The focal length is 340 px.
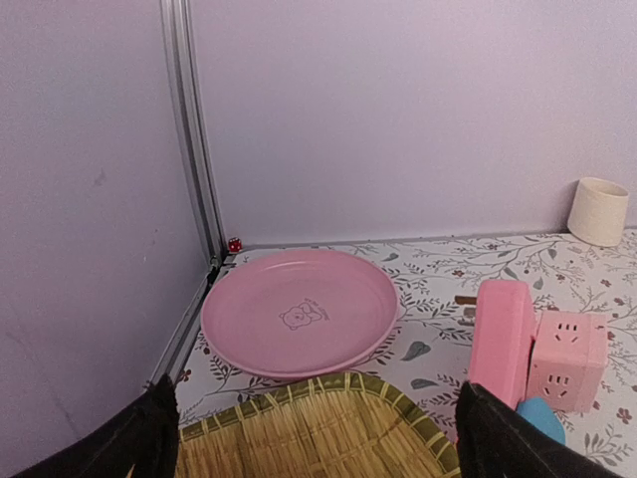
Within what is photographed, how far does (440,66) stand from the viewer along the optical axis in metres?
0.401

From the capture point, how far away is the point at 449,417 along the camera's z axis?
8.82 inches

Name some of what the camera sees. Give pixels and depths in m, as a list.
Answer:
- flat pink block [500,340]: 0.172 m
- woven bamboo tray [328,423]: 0.215 m
- pink socket cube [569,361]: 0.180 m
- pink plate [300,314]: 0.348 m

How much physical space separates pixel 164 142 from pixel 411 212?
1.192 ft

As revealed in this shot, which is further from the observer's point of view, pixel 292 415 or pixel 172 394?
pixel 292 415

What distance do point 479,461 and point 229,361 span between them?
230mm

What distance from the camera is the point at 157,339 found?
35.5cm

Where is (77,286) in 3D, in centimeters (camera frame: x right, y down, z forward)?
(-20.1, 4.3, 23.5)

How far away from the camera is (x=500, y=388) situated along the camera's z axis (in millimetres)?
164

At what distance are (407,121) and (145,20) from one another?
1.208 ft

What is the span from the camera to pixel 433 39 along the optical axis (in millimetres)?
385

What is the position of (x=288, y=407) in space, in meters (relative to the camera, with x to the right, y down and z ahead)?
(-0.020, 0.123, 0.220)

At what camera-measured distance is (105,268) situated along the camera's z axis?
0.903 ft

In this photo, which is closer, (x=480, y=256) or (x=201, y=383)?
(x=201, y=383)

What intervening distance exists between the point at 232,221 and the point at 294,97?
21.4cm

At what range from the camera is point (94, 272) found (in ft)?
0.849

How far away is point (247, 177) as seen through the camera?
1.610 feet

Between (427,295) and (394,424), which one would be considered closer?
(394,424)
